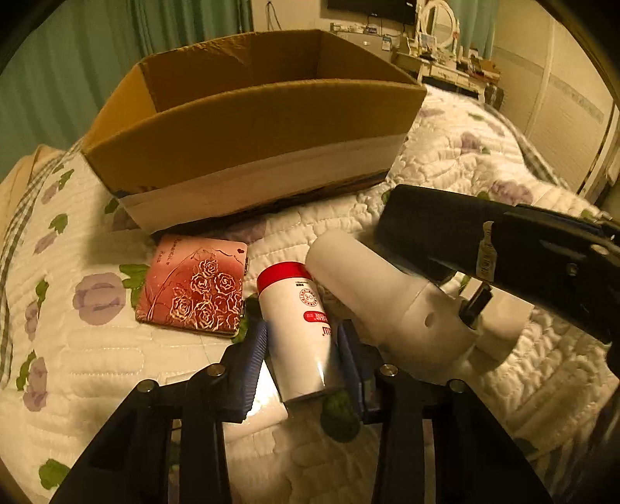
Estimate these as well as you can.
| pixel of the red rose-patterned case | (x=194, y=291) |
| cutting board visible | 0 |
| distance from camera to point (x=203, y=121) | 0.091 metres |
| point (x=319, y=262)/point (x=150, y=416) closer to camera | point (x=150, y=416) |
